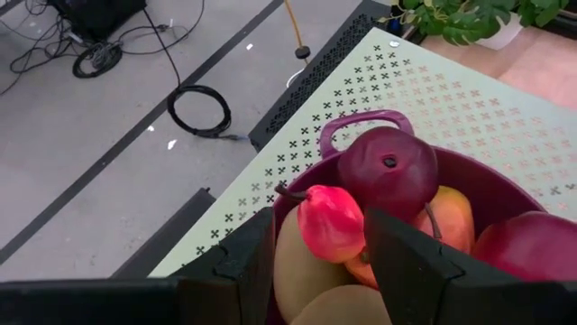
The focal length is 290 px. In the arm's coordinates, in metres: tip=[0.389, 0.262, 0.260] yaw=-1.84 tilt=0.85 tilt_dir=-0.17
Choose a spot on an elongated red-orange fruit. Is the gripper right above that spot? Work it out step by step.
Elongated red-orange fruit: at (333, 221)
Where the gripper would land: (317, 216)
Gap right in the picture ≈ 0.005 m
Gap up in the picture ≈ -0.003 m
Picture right, in the arm's axes = (cos(yaw), sin(yaw)) = (cos(-1.84), sin(-1.84)) = (-0.266, -0.964)
Picture up, in the arm's axes = (-sin(yaw), cos(yaw)) = (0.964, -0.266)
Move = gap right × picture right + gap up × picture up = 0.005 × (-0.266, -0.964) + (-0.003) × (0.964, -0.266) = (-0.004, -0.004) m
New position = tip + move = (0.389, 0.262) + (-0.004, -0.004) = (0.385, 0.258) m
Distance to move = √((-0.004)² + (-0.004)²) = 0.006 m
Lined up (within 0.02 m)? 0.006 < 0.02, so yes
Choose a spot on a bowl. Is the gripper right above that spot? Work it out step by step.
Bowl: at (505, 184)
Where the gripper would land: (317, 216)
Gap right in the picture ≈ 0.091 m
Gap up in the picture ≈ 0.023 m
Picture right, in the arm's axes = (cos(yaw), sin(yaw)) = (cos(-1.84), sin(-1.84)) = (-0.266, -0.964)
Picture up, in the arm's axes = (-sin(yaw), cos(yaw)) = (0.964, -0.266)
Move = gap right × picture right + gap up × picture up = 0.091 × (-0.266, -0.964) + 0.023 × (0.964, -0.266) = (-0.002, -0.094) m
New position = tip + move = (0.389, 0.262) + (-0.002, -0.094) = (0.387, 0.168) m
Distance to move = √((-0.002)² + (-0.094)²) = 0.094 m
Lined up (within 0.02 m)? 0.094 ≥ 0.02, so no
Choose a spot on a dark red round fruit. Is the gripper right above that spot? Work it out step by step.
Dark red round fruit: at (388, 171)
Where the gripper would land: (317, 216)
Gap right in the picture ≈ 0.028 m
Gap up in the picture ≈ 0.018 m
Picture right, in the arm's axes = (cos(yaw), sin(yaw)) = (cos(-1.84), sin(-1.84)) = (-0.266, -0.964)
Picture up, in the arm's axes = (-sin(yaw), cos(yaw)) = (0.964, -0.266)
Move = gap right × picture right + gap up × picture up = 0.028 × (-0.266, -0.964) + 0.018 × (0.964, -0.266) = (0.010, -0.032) m
New position = tip + move = (0.389, 0.262) + (0.010, -0.032) = (0.399, 0.230) m
Distance to move = √(0.010² + (-0.032)²) = 0.034 m
Lined up (within 0.02 m)? 0.034 ≥ 0.02, so no
